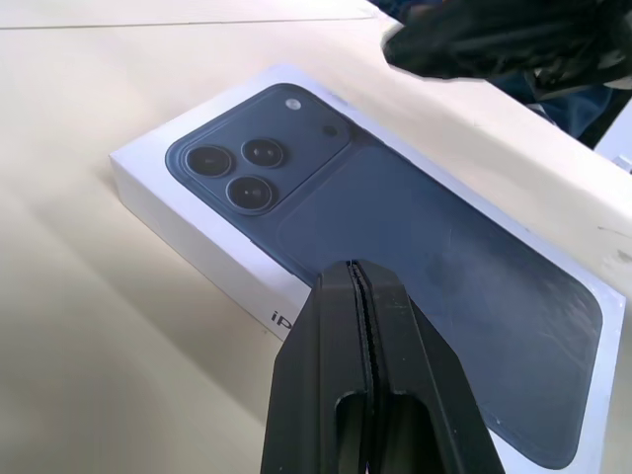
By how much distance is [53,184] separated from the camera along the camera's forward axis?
144 millimetres

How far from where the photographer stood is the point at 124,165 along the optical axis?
5.23 inches

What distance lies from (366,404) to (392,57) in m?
0.131

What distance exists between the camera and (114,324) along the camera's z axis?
4.68 inches

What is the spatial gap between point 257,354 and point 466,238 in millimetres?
88

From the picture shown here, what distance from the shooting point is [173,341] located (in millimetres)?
122

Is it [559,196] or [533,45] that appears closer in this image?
[533,45]

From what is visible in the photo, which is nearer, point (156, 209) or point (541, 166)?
point (156, 209)

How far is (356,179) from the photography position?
14.9 centimetres

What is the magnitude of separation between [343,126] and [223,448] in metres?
0.127

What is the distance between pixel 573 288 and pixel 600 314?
0.013 metres

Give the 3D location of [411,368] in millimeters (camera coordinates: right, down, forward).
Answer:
(15, 21, 61)

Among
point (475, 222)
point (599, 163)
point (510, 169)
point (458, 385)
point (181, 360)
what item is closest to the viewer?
point (458, 385)

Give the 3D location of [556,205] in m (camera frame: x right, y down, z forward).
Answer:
(0.196, -0.026, 0.312)

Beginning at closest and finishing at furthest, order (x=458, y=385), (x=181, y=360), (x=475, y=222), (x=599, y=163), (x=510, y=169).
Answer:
1. (x=458, y=385)
2. (x=181, y=360)
3. (x=475, y=222)
4. (x=510, y=169)
5. (x=599, y=163)

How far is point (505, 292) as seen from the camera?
13.9 centimetres

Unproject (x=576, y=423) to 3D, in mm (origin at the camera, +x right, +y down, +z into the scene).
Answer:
(80, 57, 117)

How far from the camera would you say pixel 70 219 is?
5.39 inches

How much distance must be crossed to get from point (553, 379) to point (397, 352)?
0.092m

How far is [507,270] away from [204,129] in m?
0.124

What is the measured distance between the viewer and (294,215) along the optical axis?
13.0cm

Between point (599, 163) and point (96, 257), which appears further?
point (599, 163)

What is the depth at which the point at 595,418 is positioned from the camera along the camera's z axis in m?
0.121
